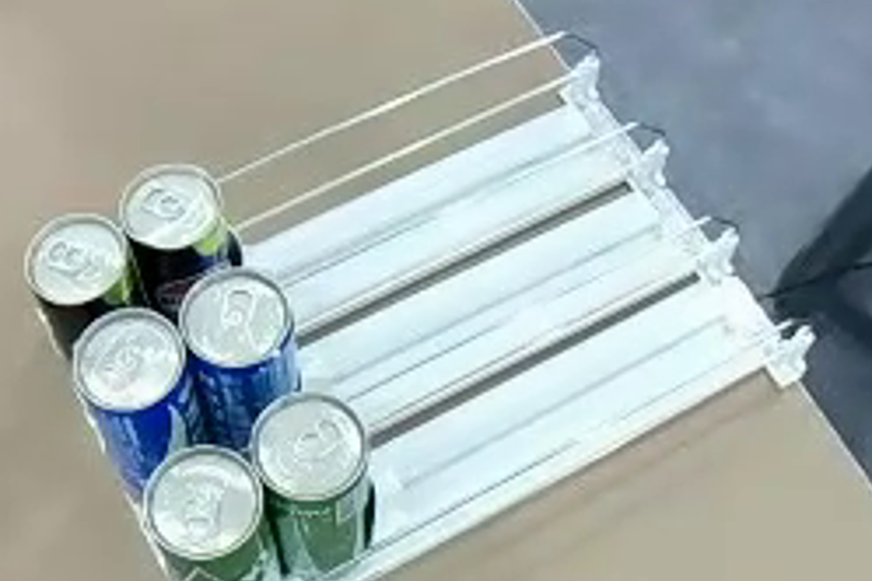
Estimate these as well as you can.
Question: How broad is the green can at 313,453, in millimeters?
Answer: About 46 millimeters, judging by the image.

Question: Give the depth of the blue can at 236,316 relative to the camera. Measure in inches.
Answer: 22.4 inches from the camera.

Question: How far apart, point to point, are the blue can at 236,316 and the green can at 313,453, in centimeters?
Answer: approx 7.6 centimeters

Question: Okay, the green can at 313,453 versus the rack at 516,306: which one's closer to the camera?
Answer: That would be the green can.

